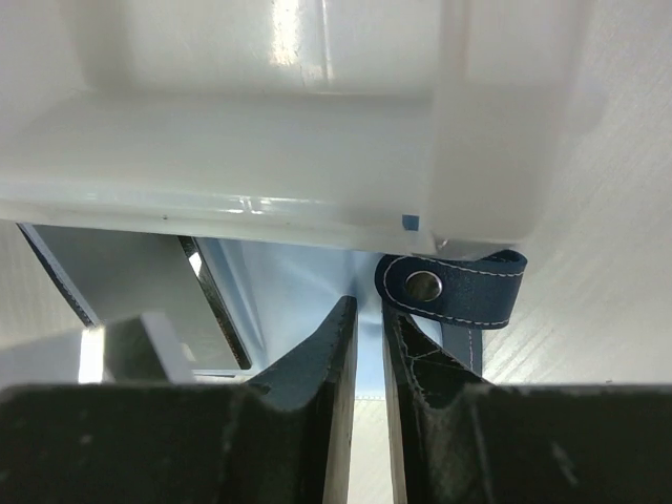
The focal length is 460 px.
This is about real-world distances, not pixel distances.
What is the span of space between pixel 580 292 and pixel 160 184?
122 mm

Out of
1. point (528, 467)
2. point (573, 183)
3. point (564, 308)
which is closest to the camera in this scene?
point (528, 467)

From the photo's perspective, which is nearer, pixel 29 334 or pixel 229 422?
pixel 229 422

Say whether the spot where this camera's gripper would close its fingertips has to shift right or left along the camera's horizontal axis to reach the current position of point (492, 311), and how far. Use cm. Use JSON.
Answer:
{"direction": "right", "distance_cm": 3.3}

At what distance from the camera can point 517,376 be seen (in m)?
0.162

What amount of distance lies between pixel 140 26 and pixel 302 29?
42mm

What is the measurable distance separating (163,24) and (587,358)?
16.3cm

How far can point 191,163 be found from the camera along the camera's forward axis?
0.368 ft

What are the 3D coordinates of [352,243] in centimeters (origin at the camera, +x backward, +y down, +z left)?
(-10.5, -0.2, -0.4)

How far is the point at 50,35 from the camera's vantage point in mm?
125

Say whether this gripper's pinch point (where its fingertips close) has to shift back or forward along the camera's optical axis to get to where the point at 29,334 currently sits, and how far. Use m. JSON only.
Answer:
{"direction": "forward", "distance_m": 0.071}

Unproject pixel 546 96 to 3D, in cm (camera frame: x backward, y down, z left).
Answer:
(-10.3, -3.7, -5.0)

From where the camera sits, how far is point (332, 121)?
116 millimetres

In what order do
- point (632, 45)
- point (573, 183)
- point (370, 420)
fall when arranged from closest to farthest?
point (632, 45) < point (573, 183) < point (370, 420)

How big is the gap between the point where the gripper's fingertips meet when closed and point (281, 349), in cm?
4.3

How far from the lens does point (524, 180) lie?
0.117 metres

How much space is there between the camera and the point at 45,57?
130 mm

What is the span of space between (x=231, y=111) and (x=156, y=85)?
0.022 metres

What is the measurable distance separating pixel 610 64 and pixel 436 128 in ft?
0.134

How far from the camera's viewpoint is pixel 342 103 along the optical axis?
0.116m

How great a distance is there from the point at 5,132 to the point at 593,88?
170mm

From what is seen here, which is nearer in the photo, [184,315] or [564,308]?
[564,308]

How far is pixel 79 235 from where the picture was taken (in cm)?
15.2

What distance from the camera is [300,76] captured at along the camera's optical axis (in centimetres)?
11.5

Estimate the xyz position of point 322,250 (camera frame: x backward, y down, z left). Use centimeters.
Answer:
(-13.7, 0.0, 0.4)

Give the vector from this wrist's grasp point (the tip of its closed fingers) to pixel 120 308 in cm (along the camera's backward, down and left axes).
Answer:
(-2.2, 0.3, 8.9)

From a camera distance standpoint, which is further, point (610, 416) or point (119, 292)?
point (119, 292)
